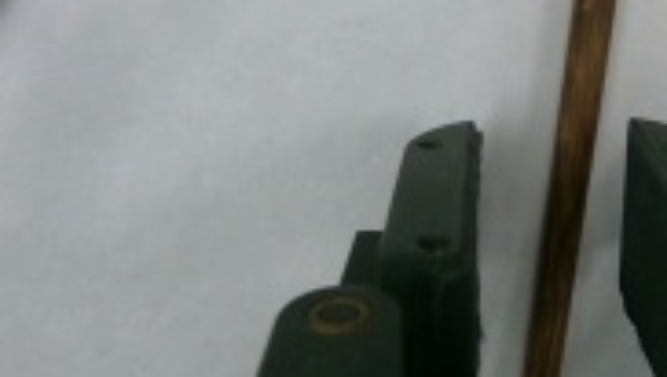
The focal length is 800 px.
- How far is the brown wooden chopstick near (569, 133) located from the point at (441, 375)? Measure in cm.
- 5.2 centimetres
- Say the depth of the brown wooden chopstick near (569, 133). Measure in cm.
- 11.2 centimetres
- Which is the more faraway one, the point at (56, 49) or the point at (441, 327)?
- the point at (56, 49)
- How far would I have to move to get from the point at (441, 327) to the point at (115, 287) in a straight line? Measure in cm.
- 6.8 centimetres
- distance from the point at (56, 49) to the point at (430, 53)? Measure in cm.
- 5.4 centimetres
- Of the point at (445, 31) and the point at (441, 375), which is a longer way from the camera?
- the point at (445, 31)
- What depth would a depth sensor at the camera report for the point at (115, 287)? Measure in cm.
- 12.5 centimetres
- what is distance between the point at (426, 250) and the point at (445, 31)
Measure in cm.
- 5.0 centimetres
